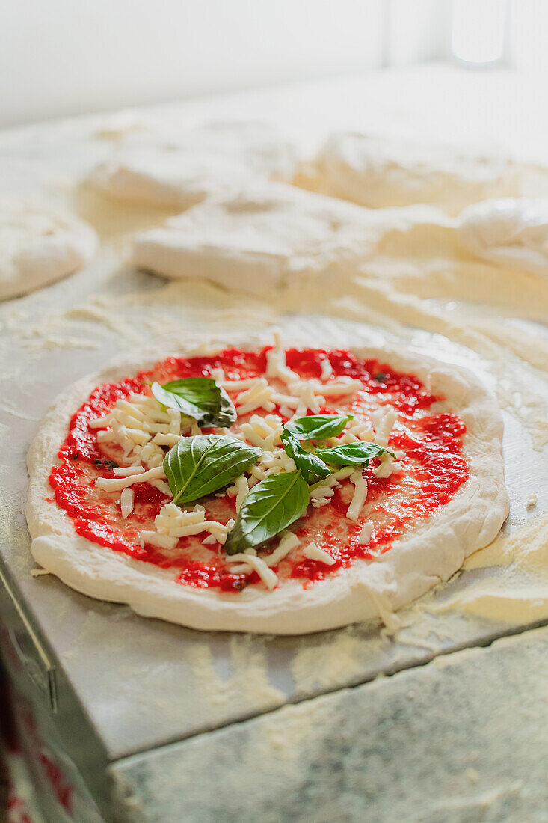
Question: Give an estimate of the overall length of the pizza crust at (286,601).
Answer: ~0.283 meters

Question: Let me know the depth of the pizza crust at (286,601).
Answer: ~0.702 meters

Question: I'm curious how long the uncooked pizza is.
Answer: ~0.296 meters

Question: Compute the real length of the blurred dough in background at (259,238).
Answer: ~0.238 meters

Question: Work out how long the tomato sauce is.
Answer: ~0.260 meters

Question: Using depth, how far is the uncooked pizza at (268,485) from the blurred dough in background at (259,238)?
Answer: ~0.397 meters

